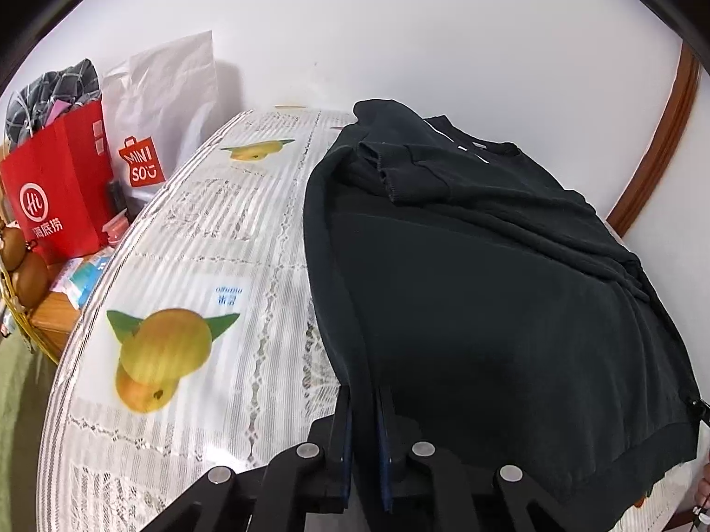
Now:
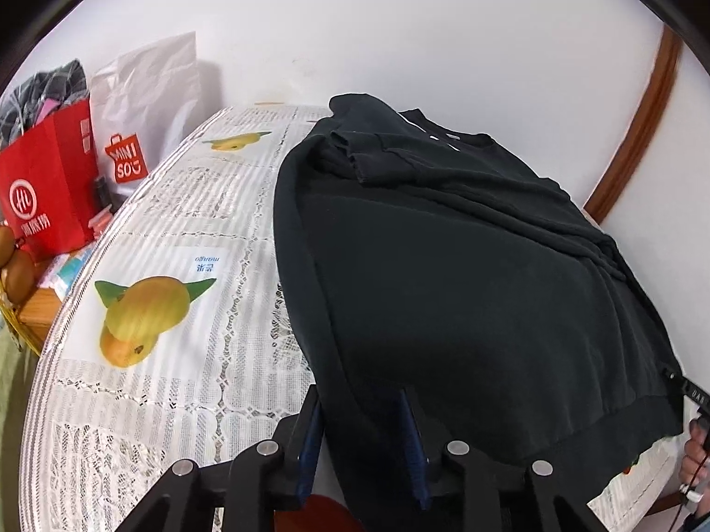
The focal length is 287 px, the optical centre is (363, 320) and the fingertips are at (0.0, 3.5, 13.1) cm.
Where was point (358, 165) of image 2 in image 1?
[389, 181]
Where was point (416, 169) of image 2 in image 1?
[447, 186]
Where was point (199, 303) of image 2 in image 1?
[221, 342]
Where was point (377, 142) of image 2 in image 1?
[407, 154]
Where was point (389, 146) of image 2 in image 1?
[419, 159]
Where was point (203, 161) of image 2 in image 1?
[222, 171]
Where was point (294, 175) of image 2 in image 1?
[322, 191]
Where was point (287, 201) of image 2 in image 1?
[316, 220]
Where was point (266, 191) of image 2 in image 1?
[291, 209]
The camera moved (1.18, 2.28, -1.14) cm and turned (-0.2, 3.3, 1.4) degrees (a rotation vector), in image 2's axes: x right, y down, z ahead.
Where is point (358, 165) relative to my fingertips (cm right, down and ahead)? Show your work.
In image 1: (389, 181)
Lens distortion: too large to triangulate
Depth by eye ≈ 22.8 cm
Right of the camera ≈ -0.5 cm
Down from the camera ≈ -13.8 cm
Offset = (right, down, depth) − fingertips = (-0.5, -13.8, 22.8) − (0.0, 3.5, 13.1) = (-0.5, -17.3, 9.7) cm
Between the fingers? no
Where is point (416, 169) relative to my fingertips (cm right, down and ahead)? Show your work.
In image 1: (447, 186)
Lens distortion: too large to triangulate
Depth by eye ≈ 24.2 cm
Right of the camera ≈ 5.0 cm
Down from the camera ≈ -14.3 cm
Offset = (right, down, depth) − fingertips = (5.0, -14.3, 24.2) − (0.0, 3.5, 13.1) = (5.0, -17.8, 11.1) cm
Between the fingers? no
